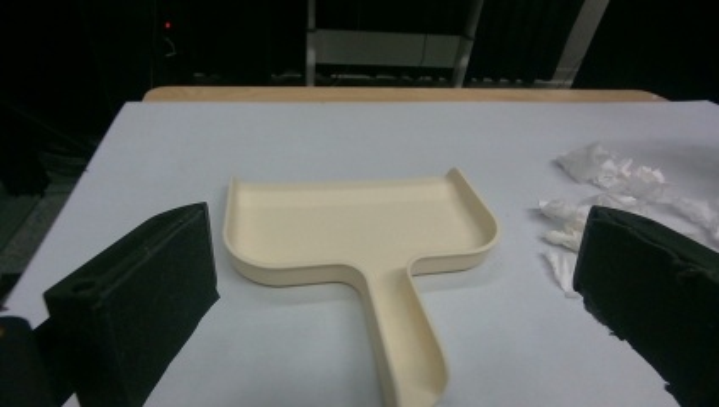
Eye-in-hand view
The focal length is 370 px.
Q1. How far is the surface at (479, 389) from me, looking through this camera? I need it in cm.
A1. The camera is 17.2 centimeters from the surface at (479, 389).

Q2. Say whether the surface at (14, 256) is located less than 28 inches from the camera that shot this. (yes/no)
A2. No.

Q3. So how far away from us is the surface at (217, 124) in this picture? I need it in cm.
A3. About 35.1 centimeters.

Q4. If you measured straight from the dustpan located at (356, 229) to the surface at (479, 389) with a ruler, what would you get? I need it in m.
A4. That's roughly 0.120 meters.

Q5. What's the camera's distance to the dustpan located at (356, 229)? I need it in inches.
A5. 9.9 inches from the camera.

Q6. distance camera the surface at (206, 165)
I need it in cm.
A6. It's about 29.7 centimeters away.

